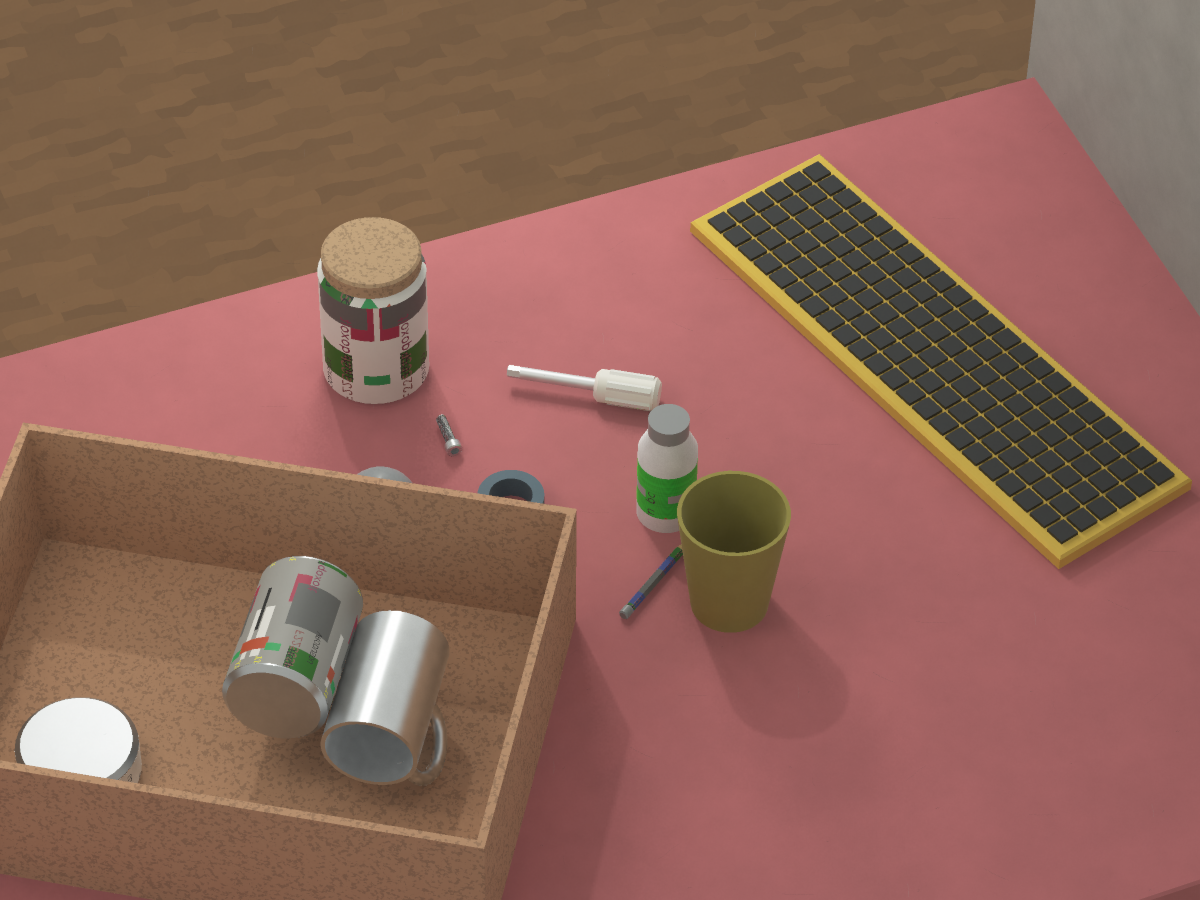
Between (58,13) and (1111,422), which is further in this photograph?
(58,13)

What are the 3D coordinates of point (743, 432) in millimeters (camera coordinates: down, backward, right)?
(-13, -3064, 107)

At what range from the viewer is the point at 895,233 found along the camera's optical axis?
318.4 cm

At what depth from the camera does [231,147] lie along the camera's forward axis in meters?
4.381

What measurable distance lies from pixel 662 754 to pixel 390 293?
40.5 centimetres

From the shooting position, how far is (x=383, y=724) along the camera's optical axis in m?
2.754

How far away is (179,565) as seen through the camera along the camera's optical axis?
9.733 ft

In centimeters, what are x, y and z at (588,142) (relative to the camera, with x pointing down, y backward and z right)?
(-33.0, -439.2, -1.2)

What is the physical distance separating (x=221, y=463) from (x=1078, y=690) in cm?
62.6

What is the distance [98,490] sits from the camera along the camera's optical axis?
2.930m

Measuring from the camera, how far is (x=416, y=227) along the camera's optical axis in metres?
4.302

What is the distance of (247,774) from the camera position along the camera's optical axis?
283.9 cm

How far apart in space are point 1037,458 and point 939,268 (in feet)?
0.678

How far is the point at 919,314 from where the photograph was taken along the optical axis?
10.254 feet

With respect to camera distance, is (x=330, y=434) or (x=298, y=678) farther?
(x=330, y=434)

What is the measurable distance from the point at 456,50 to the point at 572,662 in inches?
66.43

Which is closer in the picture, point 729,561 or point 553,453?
point 729,561

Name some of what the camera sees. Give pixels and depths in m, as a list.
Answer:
- pencil [651,583]: 2.954 m
- bolt [449,437]: 3.045 m
